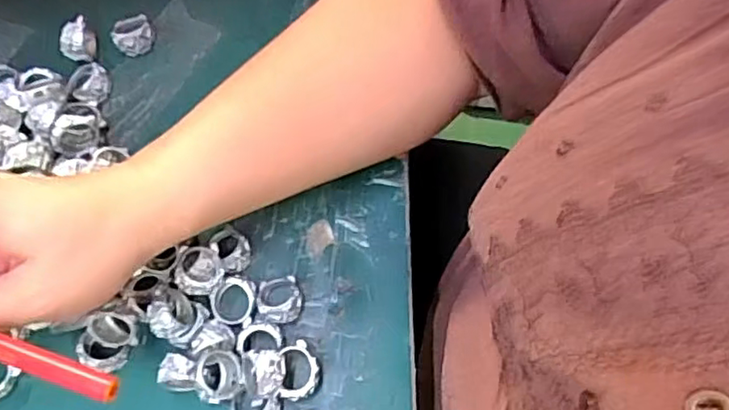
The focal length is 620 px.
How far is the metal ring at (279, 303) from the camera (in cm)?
31.7
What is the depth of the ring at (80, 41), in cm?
37.4
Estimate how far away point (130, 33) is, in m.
0.37
